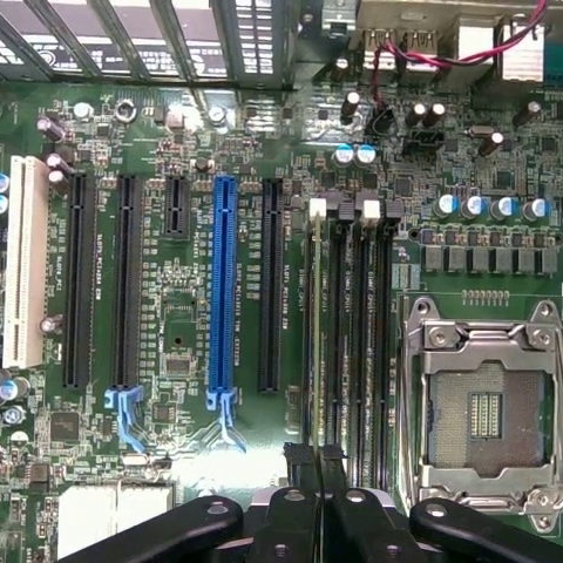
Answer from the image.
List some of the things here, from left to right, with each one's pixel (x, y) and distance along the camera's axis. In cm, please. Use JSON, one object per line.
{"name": "white PCI slot", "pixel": [27, 238], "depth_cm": 18.7}
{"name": "black RAM slot", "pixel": [77, 319], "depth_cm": 19.5}
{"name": "black PCIe slot", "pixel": [128, 243], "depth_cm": 19.9}
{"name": "black RAM slot", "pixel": [177, 194], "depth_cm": 19.6}
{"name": "blue PCIe slot", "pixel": [221, 391], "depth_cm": 19.1}
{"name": "black PCIe slot", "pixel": [272, 223], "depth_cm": 20.0}
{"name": "black PCIe slot", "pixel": [338, 241], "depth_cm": 20.1}
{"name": "black PCIe slot", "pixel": [363, 238], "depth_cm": 20.1}
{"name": "black RAM slot", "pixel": [386, 231], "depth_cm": 19.7}

